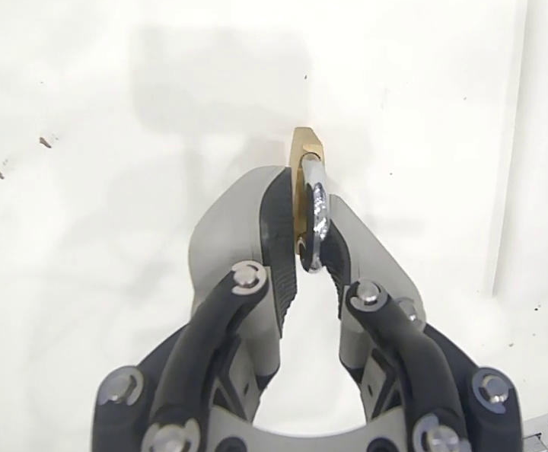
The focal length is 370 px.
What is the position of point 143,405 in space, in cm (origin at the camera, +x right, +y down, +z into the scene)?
(-2.6, 3.5, 7.6)

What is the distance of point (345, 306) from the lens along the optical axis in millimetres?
89

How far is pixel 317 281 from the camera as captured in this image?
190 millimetres

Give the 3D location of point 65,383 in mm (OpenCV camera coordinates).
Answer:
(-111, 84, 206)

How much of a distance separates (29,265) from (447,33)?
0.693ft

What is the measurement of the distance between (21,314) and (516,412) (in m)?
0.206

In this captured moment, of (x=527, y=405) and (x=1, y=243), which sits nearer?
(x=1, y=243)

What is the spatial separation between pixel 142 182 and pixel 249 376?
0.101 metres

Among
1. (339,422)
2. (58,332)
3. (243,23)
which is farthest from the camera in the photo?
(339,422)

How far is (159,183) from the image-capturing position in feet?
0.531

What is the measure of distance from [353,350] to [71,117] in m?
0.137

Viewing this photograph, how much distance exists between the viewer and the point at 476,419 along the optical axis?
6.8cm

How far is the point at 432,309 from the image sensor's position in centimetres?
20.5

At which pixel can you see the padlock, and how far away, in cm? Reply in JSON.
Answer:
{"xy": [301, 153], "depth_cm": 12.9}

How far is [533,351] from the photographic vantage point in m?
0.230

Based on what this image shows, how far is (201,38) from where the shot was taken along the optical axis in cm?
13.8

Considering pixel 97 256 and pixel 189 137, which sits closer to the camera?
pixel 189 137

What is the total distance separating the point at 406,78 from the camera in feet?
0.486
